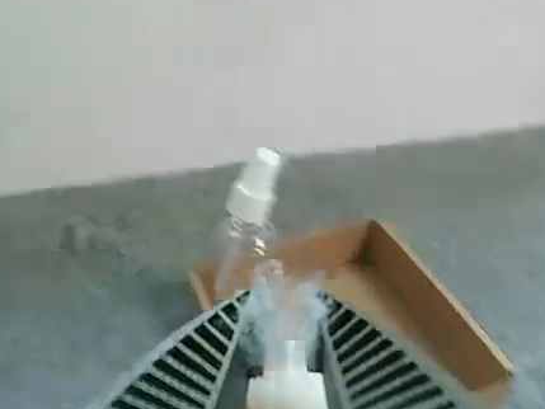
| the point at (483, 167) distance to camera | 558 millimeters |
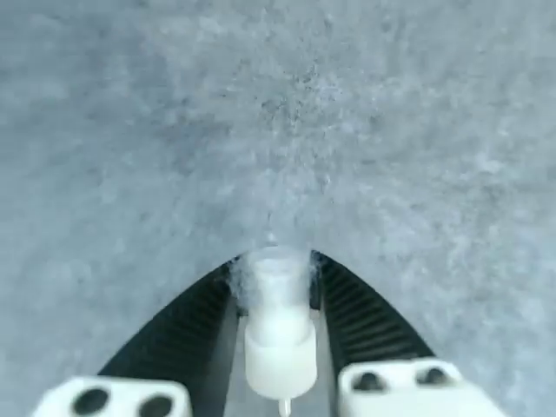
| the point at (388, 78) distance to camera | 114 millimeters |
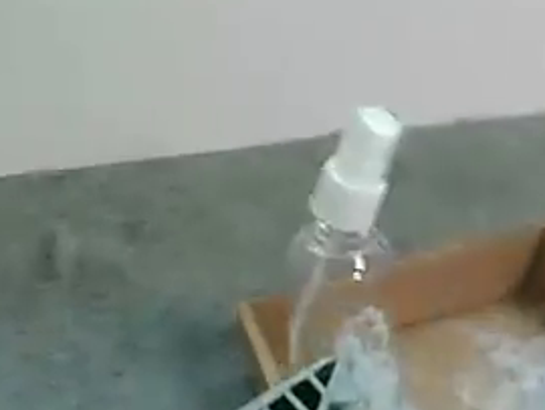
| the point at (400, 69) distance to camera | 523 millimeters |
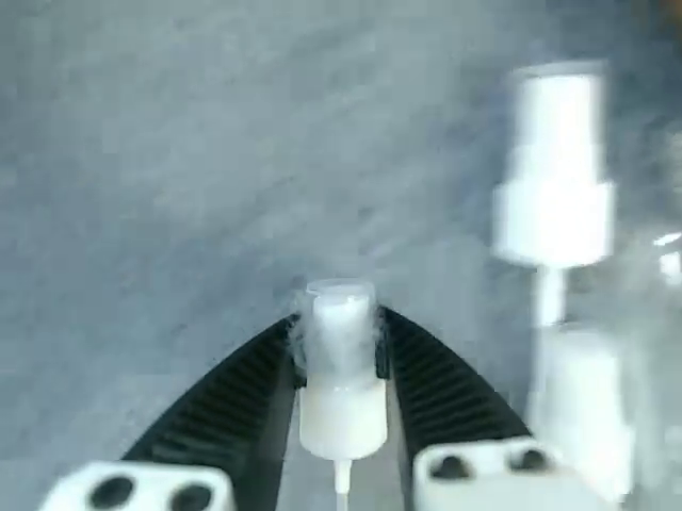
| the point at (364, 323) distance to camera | 118 millimeters |
